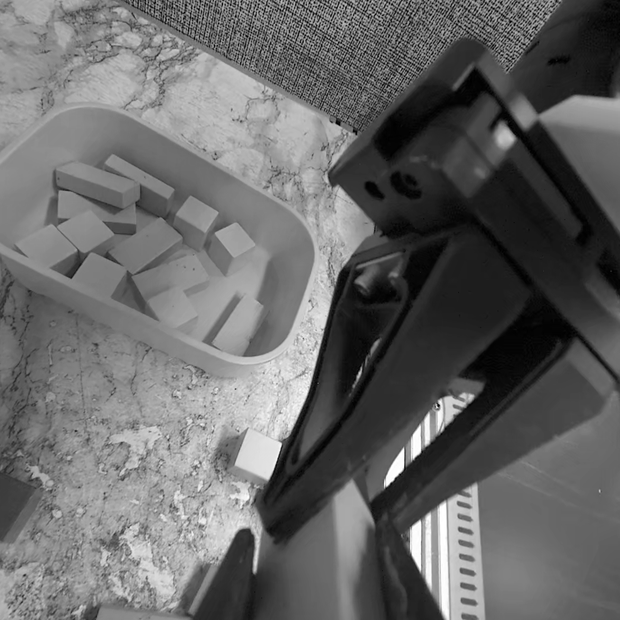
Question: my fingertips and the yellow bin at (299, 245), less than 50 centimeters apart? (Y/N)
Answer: Y.

